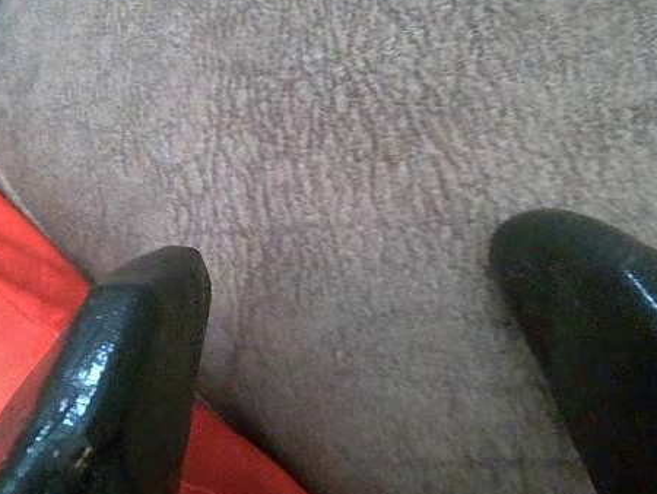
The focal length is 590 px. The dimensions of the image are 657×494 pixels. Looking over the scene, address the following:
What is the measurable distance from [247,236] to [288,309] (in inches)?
0.75

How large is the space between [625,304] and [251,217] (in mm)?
78

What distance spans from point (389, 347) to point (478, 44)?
2.32 inches

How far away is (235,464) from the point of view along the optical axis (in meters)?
0.122

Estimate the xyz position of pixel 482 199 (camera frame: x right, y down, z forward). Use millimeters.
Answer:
(27, -9, 109)

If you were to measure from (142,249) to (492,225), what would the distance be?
8.6 centimetres

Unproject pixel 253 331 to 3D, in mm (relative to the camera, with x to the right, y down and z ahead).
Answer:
(-16, 18, 126)

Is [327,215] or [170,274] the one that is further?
[327,215]

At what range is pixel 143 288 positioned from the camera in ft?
0.229

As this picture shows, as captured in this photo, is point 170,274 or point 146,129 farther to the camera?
point 146,129

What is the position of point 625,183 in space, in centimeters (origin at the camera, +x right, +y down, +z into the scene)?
(4.8, -1.0, 10.1)

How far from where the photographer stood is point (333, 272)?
0.388 feet

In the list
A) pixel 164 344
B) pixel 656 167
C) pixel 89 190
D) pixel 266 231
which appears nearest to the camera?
pixel 164 344

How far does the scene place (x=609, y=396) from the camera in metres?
0.075

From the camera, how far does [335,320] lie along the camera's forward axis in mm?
117

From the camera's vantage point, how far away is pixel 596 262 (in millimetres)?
76

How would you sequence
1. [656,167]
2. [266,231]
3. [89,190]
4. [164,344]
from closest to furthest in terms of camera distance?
[164,344], [656,167], [266,231], [89,190]

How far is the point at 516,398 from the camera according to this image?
10.1 cm

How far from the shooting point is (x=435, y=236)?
0.111 metres

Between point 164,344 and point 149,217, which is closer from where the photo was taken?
point 164,344

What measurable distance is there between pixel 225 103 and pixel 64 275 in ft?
0.229

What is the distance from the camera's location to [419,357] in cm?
10.9

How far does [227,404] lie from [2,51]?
0.482 feet
